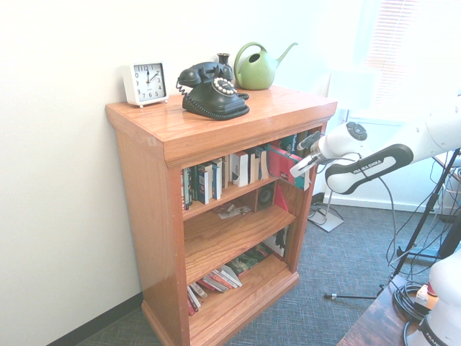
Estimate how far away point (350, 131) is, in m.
0.82
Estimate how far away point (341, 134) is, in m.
0.84
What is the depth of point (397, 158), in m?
0.70
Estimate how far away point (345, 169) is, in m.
0.81
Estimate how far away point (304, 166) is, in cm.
93.3
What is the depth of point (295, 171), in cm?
97.6
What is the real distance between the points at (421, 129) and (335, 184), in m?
0.26
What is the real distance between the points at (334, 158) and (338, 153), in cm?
4.7
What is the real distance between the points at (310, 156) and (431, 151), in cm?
35.8
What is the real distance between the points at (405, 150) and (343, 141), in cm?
18.3
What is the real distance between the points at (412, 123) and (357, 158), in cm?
18.5
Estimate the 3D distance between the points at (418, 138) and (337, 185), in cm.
24.4
